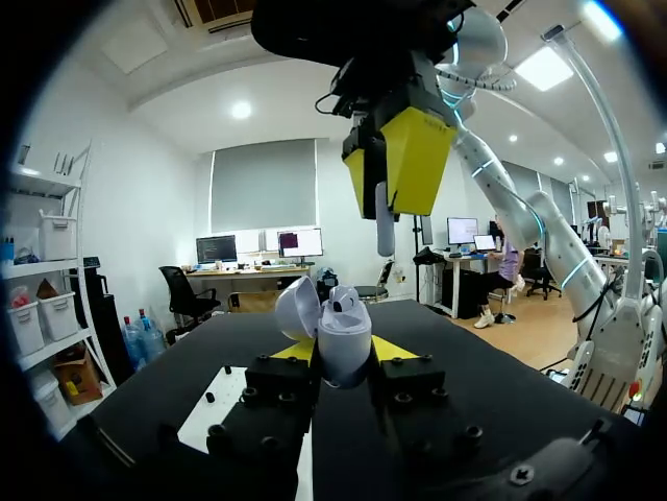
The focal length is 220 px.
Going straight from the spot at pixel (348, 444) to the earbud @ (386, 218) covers twenty-two centimetres.
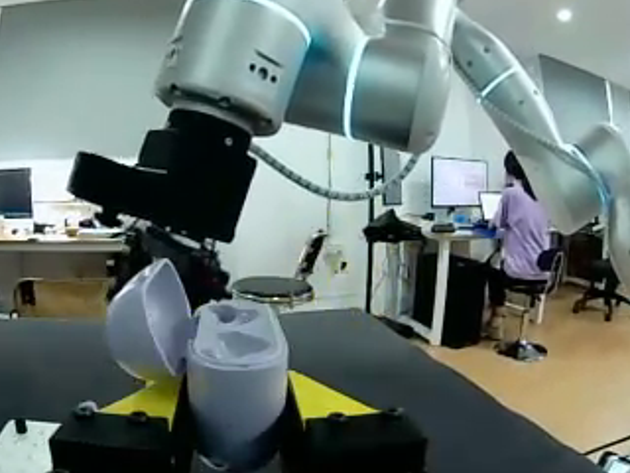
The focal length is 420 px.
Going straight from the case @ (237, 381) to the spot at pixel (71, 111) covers three hundred centimetres.
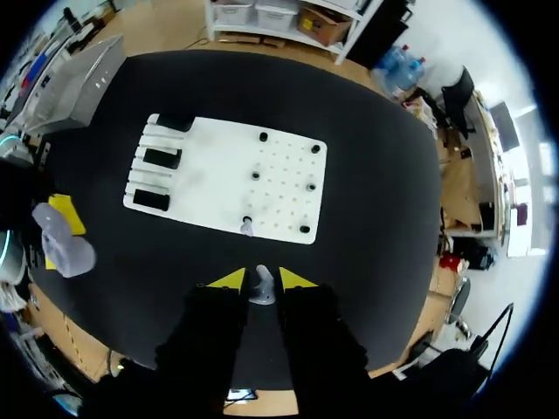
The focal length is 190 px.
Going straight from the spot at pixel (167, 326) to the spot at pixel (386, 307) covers forty-one centimetres.
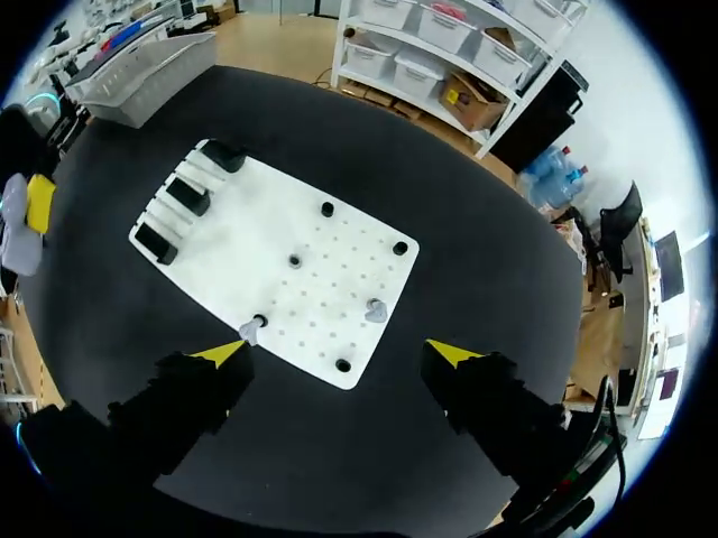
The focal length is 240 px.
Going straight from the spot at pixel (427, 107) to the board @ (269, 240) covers one hundred fifty-one centimetres.
